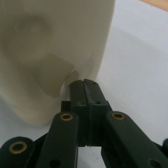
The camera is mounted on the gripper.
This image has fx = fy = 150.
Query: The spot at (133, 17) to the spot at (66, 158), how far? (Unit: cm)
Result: Approximately 21.1 centimetres
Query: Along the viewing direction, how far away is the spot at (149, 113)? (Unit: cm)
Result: Approximately 13.5 centimetres
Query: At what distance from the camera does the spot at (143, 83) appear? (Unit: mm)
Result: Approximately 152 millimetres
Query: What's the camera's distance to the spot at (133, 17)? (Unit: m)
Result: Approximately 0.211 metres
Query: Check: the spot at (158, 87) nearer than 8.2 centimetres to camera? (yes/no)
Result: No
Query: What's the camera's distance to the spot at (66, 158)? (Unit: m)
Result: Approximately 0.049 metres
